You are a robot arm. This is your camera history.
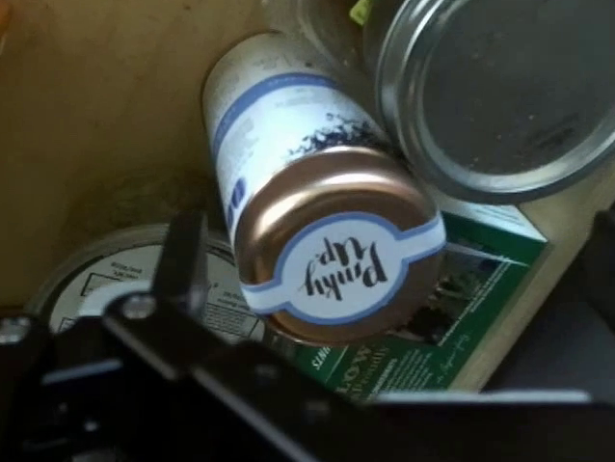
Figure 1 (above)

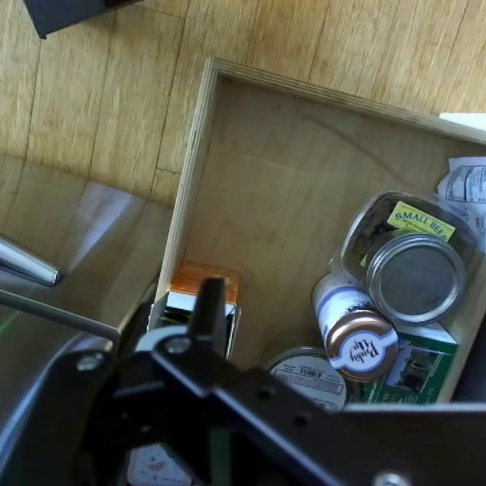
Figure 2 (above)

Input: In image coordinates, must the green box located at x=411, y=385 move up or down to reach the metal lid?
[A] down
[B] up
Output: B
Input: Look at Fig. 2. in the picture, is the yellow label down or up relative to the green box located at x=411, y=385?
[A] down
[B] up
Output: B
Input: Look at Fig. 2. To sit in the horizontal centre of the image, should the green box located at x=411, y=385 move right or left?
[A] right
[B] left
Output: B
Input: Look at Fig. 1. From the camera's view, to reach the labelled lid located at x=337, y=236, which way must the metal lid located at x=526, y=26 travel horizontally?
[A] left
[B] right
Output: A
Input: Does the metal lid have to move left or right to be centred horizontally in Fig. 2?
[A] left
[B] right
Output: A
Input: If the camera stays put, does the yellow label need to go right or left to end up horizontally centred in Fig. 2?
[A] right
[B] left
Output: B
